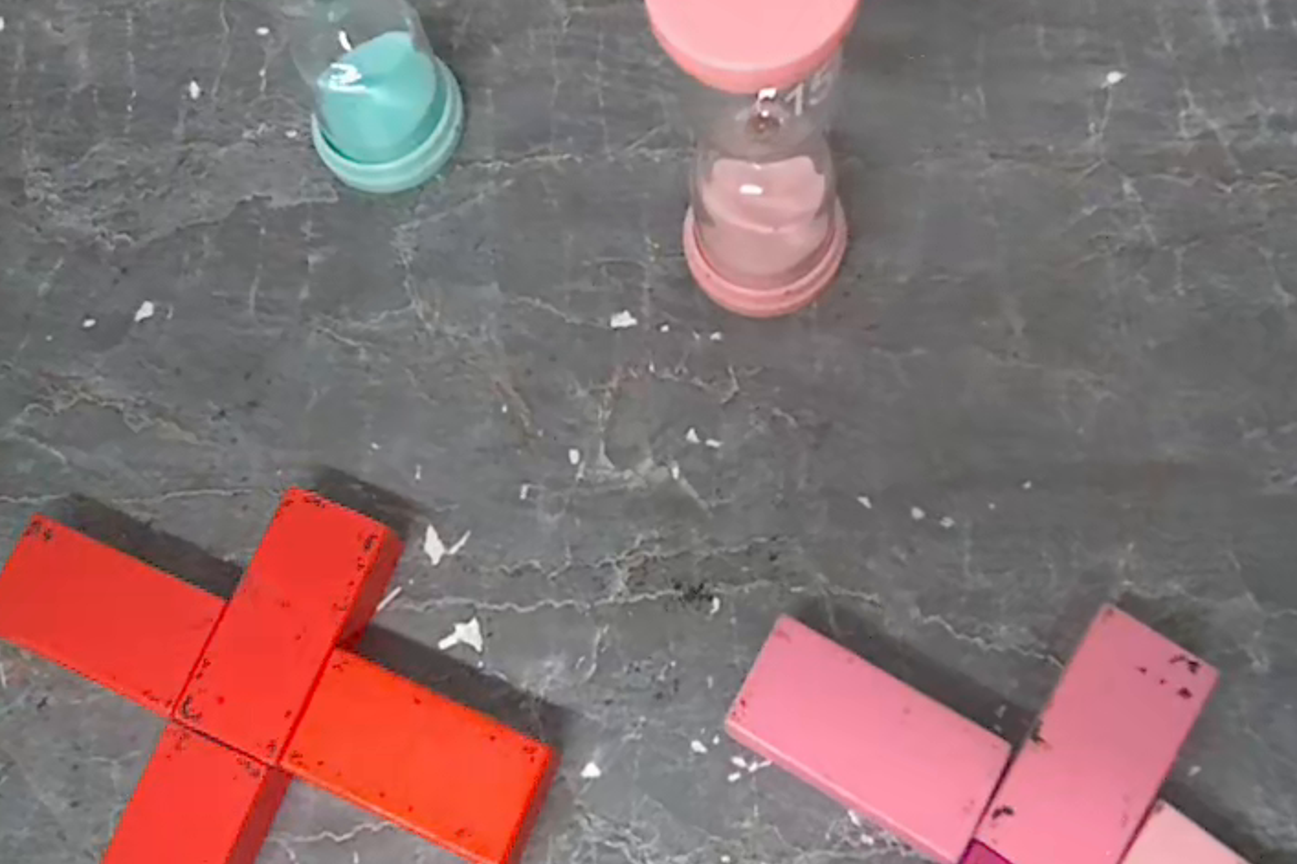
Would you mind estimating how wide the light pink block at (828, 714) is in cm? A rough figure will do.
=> 3 centimeters
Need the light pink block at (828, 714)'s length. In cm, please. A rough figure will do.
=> 6 centimeters
